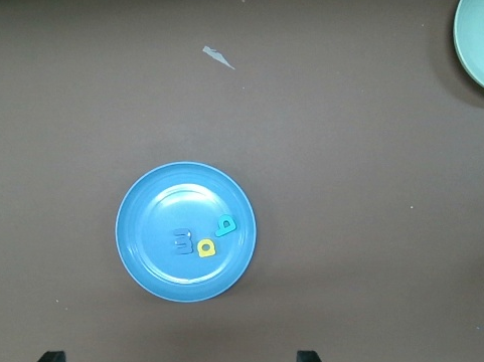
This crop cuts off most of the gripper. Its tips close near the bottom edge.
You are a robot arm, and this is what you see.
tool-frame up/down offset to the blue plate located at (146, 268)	down: 5 centimetres
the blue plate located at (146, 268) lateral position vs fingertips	left: 8 centimetres
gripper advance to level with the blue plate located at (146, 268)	39 centimetres
